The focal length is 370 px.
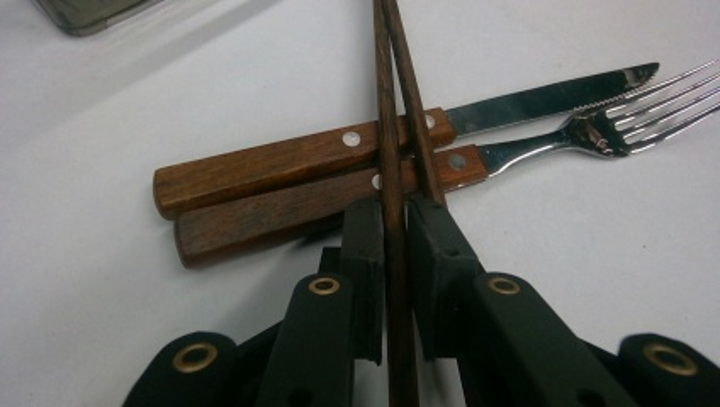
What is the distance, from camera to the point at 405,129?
0.119 metres

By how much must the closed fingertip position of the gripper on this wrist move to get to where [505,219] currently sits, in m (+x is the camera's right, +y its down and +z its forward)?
(0.040, -0.002, 0.012)

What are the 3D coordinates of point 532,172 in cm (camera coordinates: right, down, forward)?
(6.3, -1.1, 13.4)

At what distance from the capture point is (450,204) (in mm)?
125

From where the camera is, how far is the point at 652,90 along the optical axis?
0.156m

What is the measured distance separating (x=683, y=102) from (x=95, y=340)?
0.232 m

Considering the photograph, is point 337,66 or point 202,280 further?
point 337,66

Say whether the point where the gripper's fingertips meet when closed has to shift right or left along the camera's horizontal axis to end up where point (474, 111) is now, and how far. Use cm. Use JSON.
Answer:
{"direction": "right", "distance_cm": 3.3}

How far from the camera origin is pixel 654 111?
0.152 meters

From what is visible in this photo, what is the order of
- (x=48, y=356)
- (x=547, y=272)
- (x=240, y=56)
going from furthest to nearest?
(x=240, y=56) > (x=547, y=272) > (x=48, y=356)

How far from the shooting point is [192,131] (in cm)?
12.8

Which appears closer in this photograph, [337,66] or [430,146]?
[430,146]

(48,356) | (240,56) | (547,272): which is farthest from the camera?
(240,56)

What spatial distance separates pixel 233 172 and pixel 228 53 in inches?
2.40

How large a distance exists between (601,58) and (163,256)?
0.634ft

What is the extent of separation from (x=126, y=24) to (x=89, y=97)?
0.037 meters

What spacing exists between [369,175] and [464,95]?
68 millimetres

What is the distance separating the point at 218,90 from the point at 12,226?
75 millimetres

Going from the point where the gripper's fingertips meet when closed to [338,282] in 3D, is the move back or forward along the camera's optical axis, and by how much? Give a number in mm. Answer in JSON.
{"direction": "back", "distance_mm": 44}

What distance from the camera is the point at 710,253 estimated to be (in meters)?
0.128

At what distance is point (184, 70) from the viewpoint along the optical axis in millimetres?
139

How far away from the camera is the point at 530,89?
152 millimetres

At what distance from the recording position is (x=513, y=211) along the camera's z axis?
127 millimetres

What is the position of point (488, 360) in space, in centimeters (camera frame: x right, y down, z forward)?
(2.1, 2.6, 6.2)

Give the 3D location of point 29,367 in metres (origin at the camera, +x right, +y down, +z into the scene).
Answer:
(-0.085, 0.042, 0.094)

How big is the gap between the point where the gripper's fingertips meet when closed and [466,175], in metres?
0.031

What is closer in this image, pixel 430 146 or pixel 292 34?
pixel 430 146
